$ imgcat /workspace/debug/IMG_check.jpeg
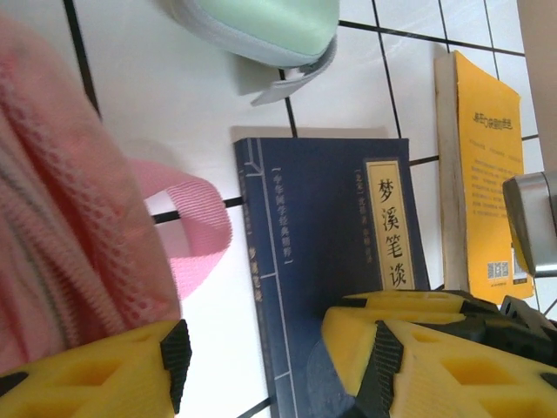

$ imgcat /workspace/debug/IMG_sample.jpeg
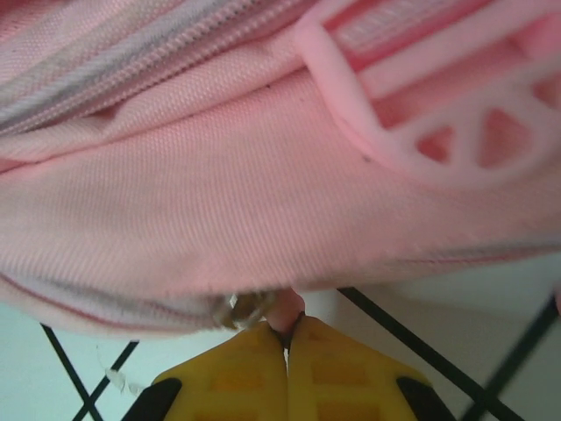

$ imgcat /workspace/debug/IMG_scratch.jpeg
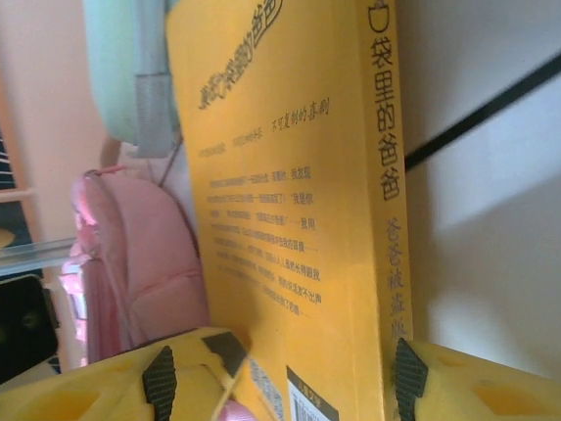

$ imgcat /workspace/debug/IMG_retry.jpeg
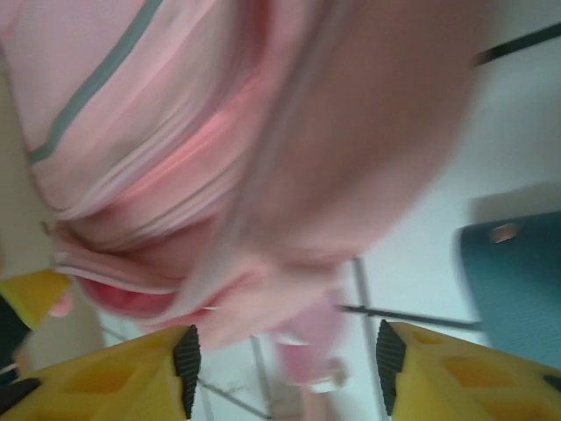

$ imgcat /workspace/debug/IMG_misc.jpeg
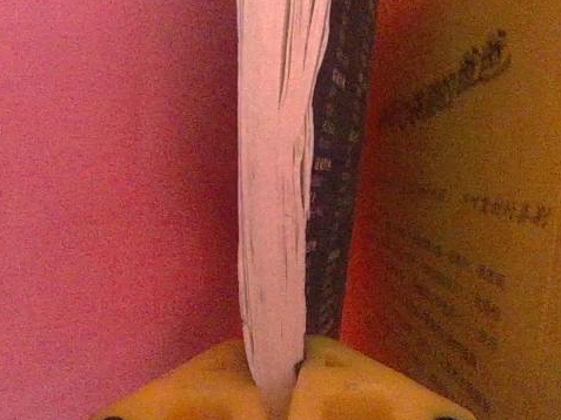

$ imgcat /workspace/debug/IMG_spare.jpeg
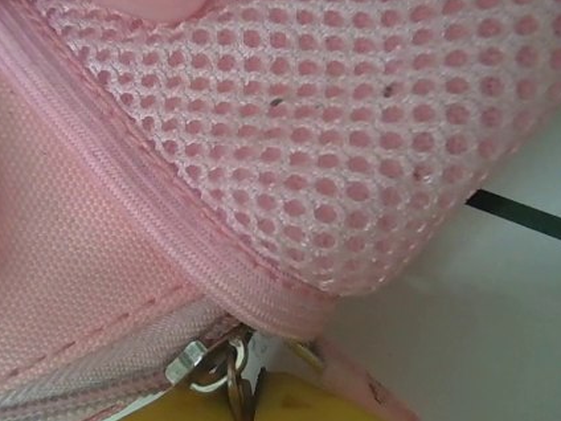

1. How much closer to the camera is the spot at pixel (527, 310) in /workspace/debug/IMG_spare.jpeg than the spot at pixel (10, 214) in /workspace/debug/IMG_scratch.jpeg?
49.2 cm
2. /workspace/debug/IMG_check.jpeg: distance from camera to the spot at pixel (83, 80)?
about 13.3 cm
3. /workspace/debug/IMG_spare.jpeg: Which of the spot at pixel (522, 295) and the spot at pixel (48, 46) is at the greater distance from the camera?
the spot at pixel (522, 295)
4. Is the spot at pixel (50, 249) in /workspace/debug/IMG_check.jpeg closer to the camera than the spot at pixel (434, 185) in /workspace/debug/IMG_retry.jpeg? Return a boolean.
true
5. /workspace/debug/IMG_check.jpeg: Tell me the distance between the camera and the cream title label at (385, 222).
about 21.8 cm
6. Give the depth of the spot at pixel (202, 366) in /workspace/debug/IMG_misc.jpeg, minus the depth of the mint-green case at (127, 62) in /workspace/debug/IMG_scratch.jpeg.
-15.1 cm
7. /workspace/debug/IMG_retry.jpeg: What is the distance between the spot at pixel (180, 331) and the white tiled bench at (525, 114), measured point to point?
about 12.4 cm
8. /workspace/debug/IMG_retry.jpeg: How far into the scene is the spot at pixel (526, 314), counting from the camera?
about 11.0 cm
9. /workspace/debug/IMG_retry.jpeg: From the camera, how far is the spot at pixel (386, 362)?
about 8.6 cm
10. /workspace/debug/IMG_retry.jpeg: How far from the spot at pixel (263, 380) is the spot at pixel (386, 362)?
about 18.9 cm
